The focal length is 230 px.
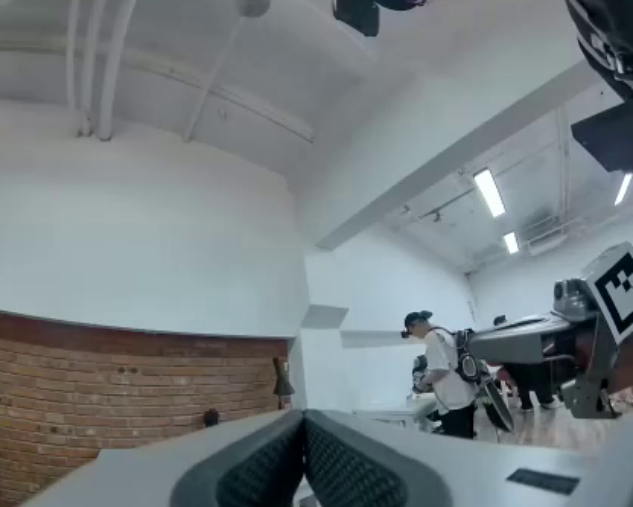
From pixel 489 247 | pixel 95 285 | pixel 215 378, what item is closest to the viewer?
pixel 95 285

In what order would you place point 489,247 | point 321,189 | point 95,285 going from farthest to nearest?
point 489,247 → point 321,189 → point 95,285

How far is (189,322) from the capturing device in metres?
1.18

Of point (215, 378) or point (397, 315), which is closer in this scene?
point (215, 378)

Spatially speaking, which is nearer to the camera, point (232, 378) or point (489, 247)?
point (232, 378)

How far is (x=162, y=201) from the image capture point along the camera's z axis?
140.9 cm

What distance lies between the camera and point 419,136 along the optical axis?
49.34 inches

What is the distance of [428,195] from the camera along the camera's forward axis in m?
2.94

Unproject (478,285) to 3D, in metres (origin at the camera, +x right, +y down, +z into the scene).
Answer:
(3.918, 0.646, 4.916)

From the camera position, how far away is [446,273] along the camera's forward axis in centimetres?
458.8

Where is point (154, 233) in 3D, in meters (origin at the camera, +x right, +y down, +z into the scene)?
(-1.021, -0.158, 1.274)

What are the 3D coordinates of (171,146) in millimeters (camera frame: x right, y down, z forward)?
(-1184, -935, 1671)

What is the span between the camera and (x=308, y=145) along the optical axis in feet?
7.22

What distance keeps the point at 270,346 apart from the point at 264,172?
5.455 ft

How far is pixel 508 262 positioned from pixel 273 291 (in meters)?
5.50

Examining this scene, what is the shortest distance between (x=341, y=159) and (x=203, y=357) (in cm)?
175.7

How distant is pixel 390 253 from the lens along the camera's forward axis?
321.7 centimetres

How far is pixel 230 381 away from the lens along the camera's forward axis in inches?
50.05

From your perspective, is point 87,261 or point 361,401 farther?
point 361,401

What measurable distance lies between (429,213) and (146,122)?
353.6 centimetres

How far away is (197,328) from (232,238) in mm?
720

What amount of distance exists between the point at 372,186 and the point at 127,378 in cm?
188.9

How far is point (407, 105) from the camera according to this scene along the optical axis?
135.6cm
